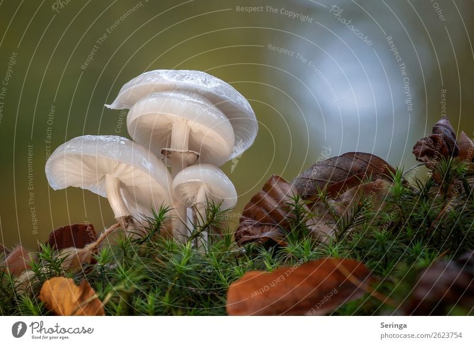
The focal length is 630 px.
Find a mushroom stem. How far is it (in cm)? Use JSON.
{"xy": [201, 214], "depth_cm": 27.8}
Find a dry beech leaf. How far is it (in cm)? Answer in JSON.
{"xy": [298, 288], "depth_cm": 19.7}
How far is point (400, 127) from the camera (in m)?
0.301
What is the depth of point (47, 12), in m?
0.303
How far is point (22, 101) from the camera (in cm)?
30.1
